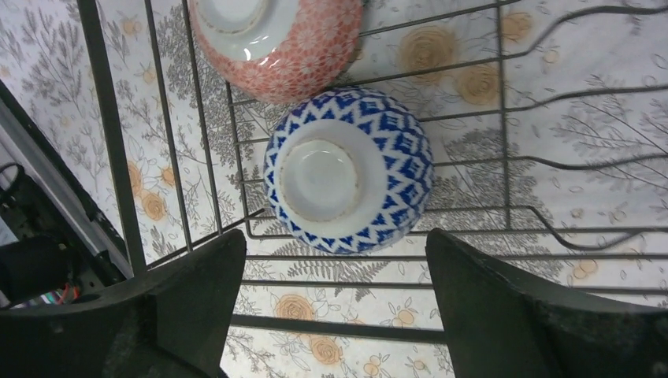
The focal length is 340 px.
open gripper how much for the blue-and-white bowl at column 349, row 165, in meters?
The blue-and-white bowl at column 349, row 165: about 0.103 meters.
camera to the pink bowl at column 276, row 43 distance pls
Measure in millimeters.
Roughly 194 millimeters from the viewpoint.
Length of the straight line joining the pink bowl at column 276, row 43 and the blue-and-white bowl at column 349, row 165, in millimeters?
Looks like 82 millimeters.
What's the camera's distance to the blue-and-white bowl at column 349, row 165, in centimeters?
It's roughly 18.3 centimeters from the lens.
